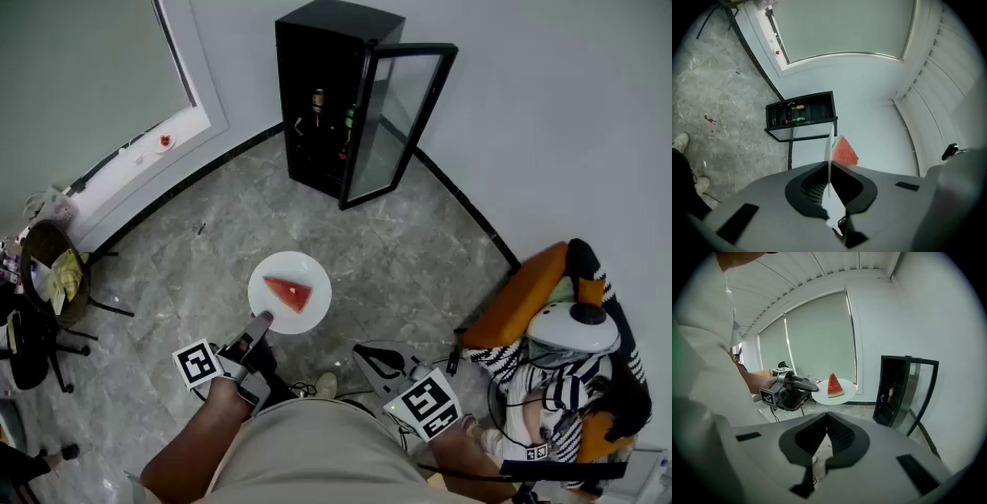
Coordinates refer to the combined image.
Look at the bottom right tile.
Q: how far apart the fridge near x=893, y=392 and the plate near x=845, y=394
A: 1.12 m.
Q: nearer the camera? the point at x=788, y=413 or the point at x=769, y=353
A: The point at x=788, y=413.
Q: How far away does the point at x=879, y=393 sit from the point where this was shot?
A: 0.94 m.
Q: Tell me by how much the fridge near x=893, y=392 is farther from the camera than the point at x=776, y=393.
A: 0.71 m.
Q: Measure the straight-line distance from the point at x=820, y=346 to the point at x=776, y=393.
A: 1.60 m.
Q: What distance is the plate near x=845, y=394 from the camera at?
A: 0.22 m.
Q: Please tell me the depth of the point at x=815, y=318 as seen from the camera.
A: 1.41 m.
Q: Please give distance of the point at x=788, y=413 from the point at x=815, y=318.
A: 2.31 m.
